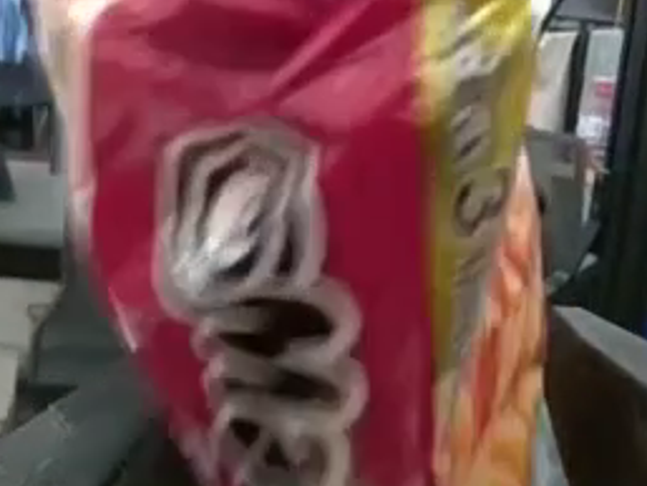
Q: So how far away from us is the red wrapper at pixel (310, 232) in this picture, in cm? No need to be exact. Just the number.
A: 6
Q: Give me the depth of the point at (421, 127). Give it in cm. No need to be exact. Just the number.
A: 6
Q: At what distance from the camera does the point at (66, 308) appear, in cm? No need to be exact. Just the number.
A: 53
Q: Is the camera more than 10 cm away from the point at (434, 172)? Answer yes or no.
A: No.
